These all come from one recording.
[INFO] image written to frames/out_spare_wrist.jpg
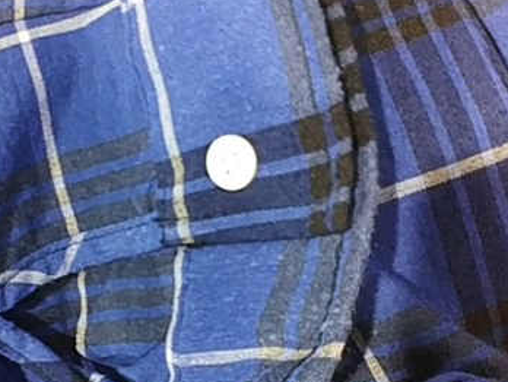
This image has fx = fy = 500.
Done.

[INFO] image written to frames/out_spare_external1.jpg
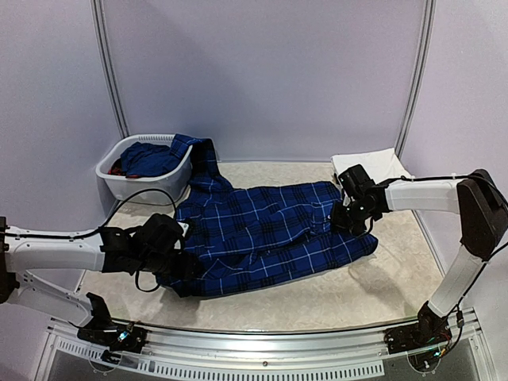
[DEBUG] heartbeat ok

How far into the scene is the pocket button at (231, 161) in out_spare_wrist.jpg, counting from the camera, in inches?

4.4 inches

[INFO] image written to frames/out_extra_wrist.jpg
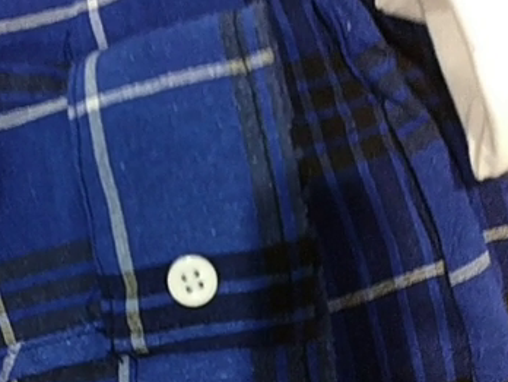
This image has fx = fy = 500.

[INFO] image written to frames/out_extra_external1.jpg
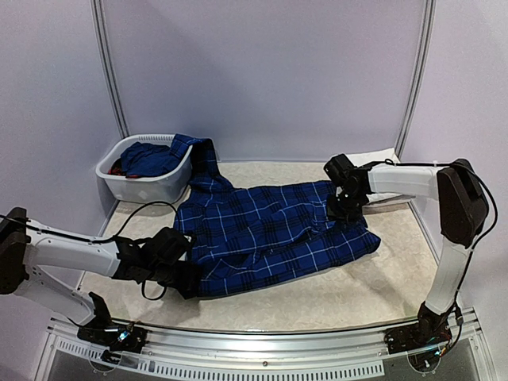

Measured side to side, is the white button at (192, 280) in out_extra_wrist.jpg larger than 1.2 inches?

nope

